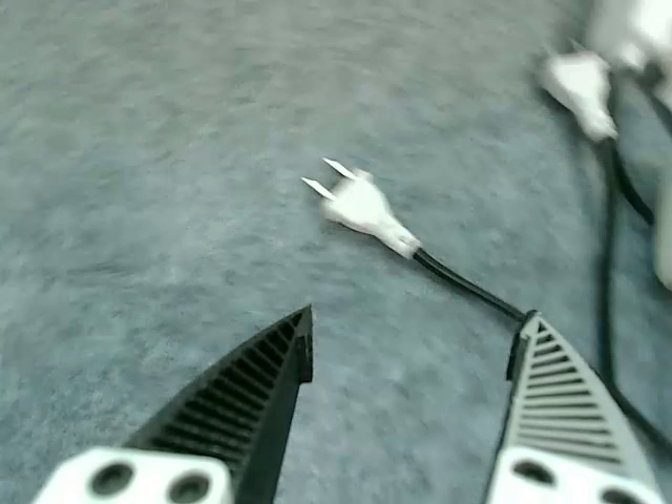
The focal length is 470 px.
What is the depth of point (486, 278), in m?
0.188
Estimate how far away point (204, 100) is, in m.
0.232
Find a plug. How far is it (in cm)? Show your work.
Location: (355, 204)
Opposite edges: (353, 229), (375, 184)
Size in pixels = √((375 − 353)² + (229 − 184)²) = 50 px
Actual size ≈ 2.0 cm
Depth = focal length × actual size ÷ size in pixels = 470 × 2.0 ÷ 50 = 18.8 cm
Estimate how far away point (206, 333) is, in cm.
19.2
